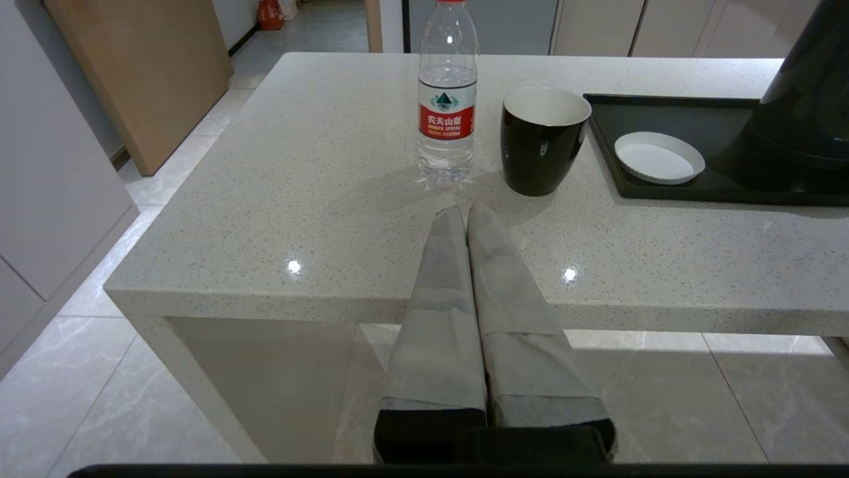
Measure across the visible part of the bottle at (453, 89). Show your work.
Physical size ≈ 5.8 cm
Opposite edges: (418, 88), (475, 91)
Size in the image = √((475 − 418)² + (91 − 88)²) = 57 px
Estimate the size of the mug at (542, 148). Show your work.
Physical size ≈ 12.0 cm
Opposite edges: (539, 195), (548, 88)
Size in the image = √((548 − 539)² + (195 − 88)²) = 107 px
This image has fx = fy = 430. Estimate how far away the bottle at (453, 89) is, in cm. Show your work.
Distance = focal length × physical size / size in the image = 430 × 5.8 / 57 = 43.8 cm
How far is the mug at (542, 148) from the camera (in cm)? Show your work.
Distance = focal length × physical size / size in the image = 430 × 12.0 / 107 = 48.2 cm
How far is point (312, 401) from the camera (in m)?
0.869
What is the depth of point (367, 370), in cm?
117.4
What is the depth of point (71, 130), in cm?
139.7
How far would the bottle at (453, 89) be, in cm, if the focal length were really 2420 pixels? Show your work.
Distance = focal length × physical size / size in the image = 2420 × 5.8 / 57 = 246.2 cm
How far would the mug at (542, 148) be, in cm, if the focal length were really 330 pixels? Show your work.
Distance = focal length × physical size / size in the image = 330 × 12.0 / 107 = 37.0 cm
